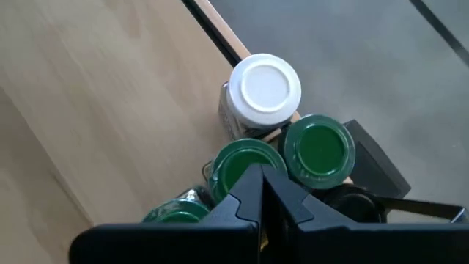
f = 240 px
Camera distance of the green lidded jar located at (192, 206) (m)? 0.124
